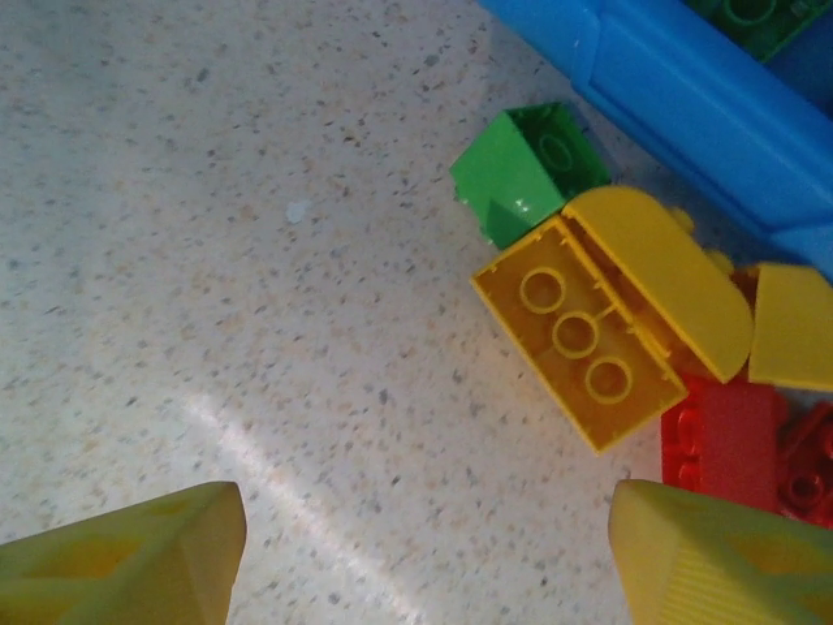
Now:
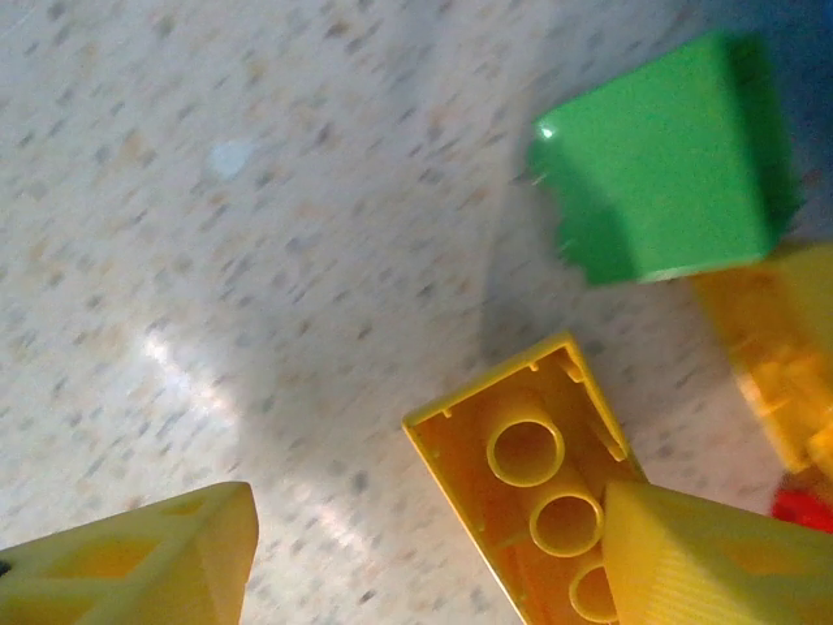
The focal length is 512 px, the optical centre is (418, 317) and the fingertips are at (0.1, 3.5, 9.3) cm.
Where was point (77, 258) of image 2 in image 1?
[218, 277]
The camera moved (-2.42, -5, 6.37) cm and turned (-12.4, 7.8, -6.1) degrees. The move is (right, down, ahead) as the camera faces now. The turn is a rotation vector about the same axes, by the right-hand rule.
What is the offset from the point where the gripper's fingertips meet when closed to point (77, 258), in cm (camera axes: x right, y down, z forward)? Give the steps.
Same point in image 1: (218, 277)
Lens distortion: small
Corrected for the turn = (218, 277) rotated by (12.4, -7.8, 6.1) degrees = (133, 127)
Shift in y = 127 − 258 = -131 px
Pixels from centre = 127 − 317 = -190 px
Depth = (focal length × move down − pixels from centre × move ahead) ÷ shift = (512 × (-5) − (-190) × 6.37) ÷ (-131) = (-2560 − (-1210.3)) ÷ (-131) = -1349.7 ÷ (-131) = 10.3 cm
Right of the camera = (x − centre x) × depth ÷ focal length = (77 − 418) × 10.3 ÷ 512 = -6.9 cm
Down from the camera = (y − centre y) × depth ÷ focal length = (258 − 317) × 10.3 ÷ 512 = -1.2 cm
From the fingertips = (right, down, depth) − fingertips = (-6.9, -1.2, 10.3) − (0.1, 3.5, 9.3) = (-7.0, -4.7, 1.0) cm
If I closed now, would that point be between the fingertips? no
